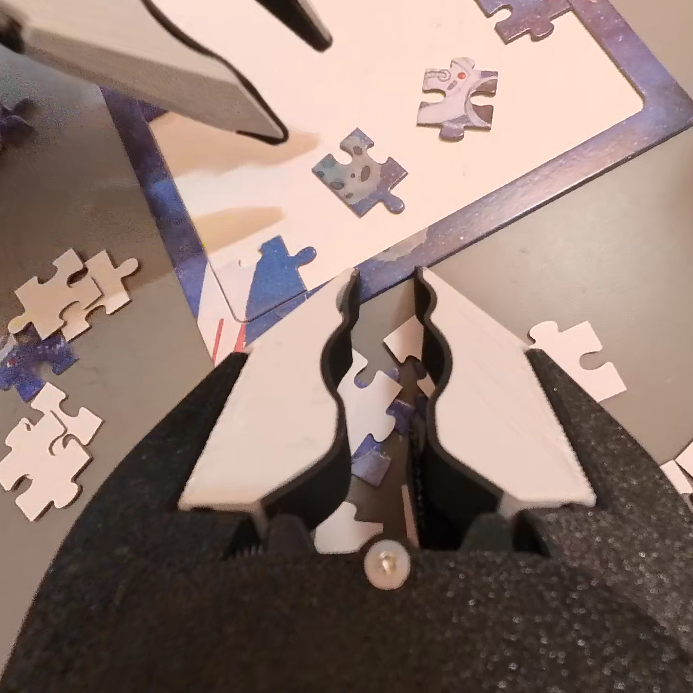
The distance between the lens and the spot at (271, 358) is 9.6 centimetres.
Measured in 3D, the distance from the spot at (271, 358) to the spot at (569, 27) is 18.5 centimetres.
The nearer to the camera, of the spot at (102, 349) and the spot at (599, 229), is the spot at (599, 229).
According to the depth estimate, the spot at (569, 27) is 14.6 centimetres from the camera.
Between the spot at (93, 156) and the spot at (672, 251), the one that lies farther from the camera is the spot at (93, 156).
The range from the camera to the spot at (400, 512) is 14.3 centimetres.
